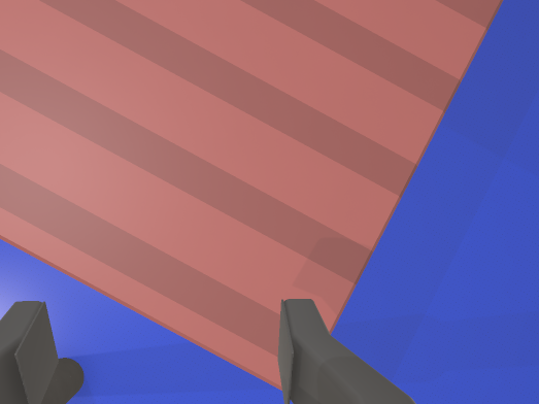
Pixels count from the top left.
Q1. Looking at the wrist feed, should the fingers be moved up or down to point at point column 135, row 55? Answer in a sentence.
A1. To face point column 135, row 55 head-on, the arm should shift in its camera frame up.

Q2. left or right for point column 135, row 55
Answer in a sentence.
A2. Aligning the TCP with point column 135, row 55 requires a shift to the left.

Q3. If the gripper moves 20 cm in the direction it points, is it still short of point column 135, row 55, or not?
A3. no

